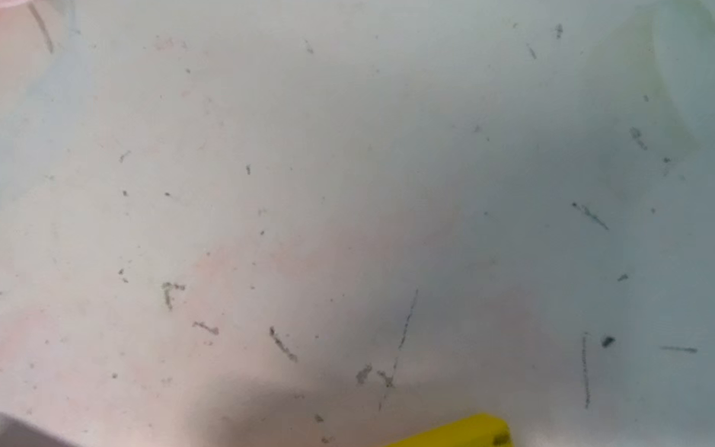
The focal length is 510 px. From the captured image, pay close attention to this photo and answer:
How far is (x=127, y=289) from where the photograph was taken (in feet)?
0.446

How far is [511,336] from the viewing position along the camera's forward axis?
13.0 centimetres

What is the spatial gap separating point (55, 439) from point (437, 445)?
0.100m

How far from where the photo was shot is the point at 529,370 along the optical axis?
0.129m

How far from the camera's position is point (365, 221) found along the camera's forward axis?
13.5cm

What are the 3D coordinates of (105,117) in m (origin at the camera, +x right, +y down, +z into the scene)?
(-0.064, -0.024, 0.141)

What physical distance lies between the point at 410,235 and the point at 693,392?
0.084 metres

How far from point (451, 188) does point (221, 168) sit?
0.196 feet

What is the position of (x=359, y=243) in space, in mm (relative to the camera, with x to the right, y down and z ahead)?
(1, 6, 134)

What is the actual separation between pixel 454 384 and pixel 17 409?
4.52 inches

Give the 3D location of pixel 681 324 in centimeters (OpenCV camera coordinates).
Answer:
(8.5, 2.5, 12.8)

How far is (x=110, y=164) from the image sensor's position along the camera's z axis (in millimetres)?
140

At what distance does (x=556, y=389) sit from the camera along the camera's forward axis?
0.128 meters

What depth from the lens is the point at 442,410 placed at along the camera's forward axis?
129mm

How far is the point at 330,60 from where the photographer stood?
0.458 feet

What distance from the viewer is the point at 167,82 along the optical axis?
141 millimetres

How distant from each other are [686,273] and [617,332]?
2.3 centimetres

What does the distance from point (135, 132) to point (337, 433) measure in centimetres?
9.0
